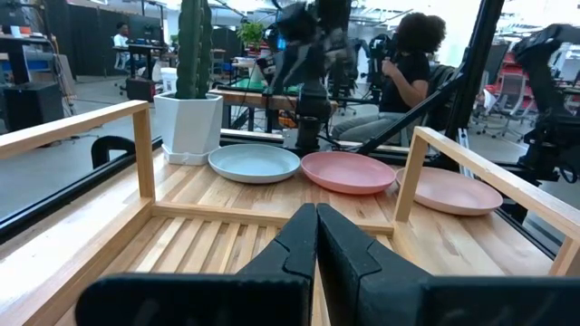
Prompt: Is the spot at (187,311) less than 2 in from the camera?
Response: Yes.

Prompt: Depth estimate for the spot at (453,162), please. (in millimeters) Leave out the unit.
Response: 737

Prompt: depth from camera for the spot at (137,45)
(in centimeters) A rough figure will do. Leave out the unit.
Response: 461

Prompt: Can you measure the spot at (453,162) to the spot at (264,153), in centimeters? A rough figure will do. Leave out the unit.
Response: 48

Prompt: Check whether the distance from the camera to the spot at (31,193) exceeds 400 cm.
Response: No.

